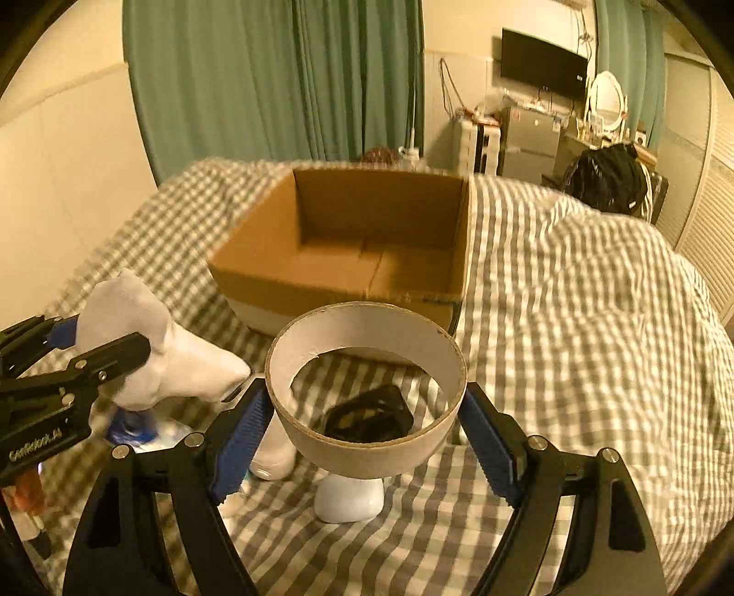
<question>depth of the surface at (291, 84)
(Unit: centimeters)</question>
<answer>153.9 centimeters</answer>
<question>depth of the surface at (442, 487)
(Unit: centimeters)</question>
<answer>15.4 centimeters</answer>
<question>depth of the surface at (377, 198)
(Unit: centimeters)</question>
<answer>33.1 centimeters</answer>
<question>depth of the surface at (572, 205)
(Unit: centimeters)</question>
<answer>39.1 centimeters</answer>
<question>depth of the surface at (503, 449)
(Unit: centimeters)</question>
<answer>6.8 centimeters</answer>
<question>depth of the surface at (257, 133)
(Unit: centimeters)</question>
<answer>123.8 centimeters</answer>
